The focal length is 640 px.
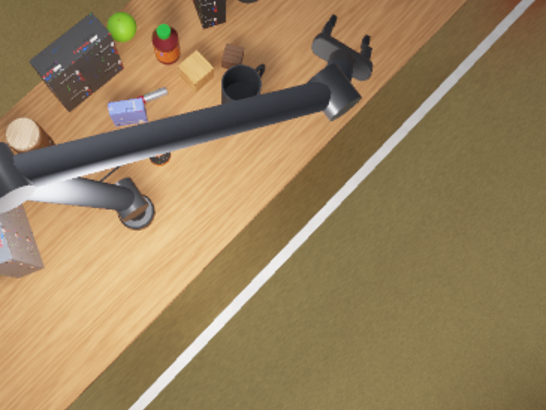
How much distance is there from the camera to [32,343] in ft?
4.408

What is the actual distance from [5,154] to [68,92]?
0.634 metres

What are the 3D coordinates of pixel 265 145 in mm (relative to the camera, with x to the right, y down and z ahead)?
(-18, -135, 1461)

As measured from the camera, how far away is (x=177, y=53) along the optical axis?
144.2cm

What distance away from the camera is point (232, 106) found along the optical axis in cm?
89.3

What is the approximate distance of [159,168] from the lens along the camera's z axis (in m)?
1.432

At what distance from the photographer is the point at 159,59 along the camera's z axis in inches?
57.31

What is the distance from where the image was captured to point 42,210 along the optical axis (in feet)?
4.573

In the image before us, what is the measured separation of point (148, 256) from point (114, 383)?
1026 mm

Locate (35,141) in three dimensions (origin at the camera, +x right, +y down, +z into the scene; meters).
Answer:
(-0.490, -0.131, 1.285)

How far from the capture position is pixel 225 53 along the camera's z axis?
4.747ft

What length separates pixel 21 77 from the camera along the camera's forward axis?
2.401 meters

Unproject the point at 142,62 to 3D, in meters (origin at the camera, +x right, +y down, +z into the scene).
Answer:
(-0.305, -0.335, 1.473)

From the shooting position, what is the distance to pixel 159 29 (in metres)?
1.362
